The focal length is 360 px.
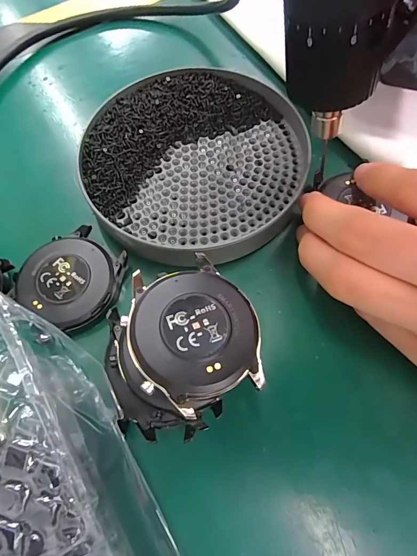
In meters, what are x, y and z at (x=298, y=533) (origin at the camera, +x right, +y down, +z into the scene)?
(0.063, 0.180, 0.255)

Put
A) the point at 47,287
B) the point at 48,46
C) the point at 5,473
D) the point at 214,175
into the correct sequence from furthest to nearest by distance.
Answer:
the point at 48,46
the point at 214,175
the point at 47,287
the point at 5,473

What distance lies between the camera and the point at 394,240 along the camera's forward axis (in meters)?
0.122

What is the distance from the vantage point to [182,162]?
190mm

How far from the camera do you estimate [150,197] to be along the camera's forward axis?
181 millimetres

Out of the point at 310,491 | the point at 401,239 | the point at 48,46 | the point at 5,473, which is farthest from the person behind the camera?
the point at 310,491

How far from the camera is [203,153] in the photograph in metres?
0.191

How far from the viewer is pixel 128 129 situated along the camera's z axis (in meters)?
0.189

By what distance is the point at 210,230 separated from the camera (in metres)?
0.173

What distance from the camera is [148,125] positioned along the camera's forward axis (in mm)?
192

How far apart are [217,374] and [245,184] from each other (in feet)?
0.342

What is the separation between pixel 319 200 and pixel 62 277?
0.118m

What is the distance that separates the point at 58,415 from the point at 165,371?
0.034 m

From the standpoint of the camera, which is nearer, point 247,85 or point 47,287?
point 47,287

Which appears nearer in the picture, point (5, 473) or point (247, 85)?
point (5, 473)

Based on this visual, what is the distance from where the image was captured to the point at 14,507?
98mm

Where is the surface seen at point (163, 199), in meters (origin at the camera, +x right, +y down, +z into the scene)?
(-0.023, -0.039, 0.181)

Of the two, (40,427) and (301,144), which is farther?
(301,144)

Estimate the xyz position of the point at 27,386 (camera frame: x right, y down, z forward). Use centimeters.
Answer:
(-5.4, 3.3, 10.8)

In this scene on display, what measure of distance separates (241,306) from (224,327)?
0.011 metres

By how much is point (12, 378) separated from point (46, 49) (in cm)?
23.8

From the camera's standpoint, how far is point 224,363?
118 mm

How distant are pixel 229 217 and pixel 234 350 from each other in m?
0.076
